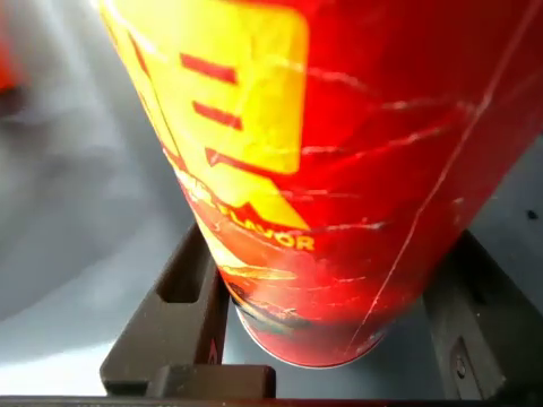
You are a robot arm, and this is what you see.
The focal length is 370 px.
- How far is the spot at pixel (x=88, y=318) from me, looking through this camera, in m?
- 0.193 m
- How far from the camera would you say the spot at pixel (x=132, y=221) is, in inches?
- 8.7 in
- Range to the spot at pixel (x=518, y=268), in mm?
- 192 mm
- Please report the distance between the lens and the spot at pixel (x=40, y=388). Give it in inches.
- 6.9 in
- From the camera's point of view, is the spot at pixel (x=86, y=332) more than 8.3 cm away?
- yep
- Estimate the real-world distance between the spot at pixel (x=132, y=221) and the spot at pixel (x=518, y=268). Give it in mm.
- 219 mm
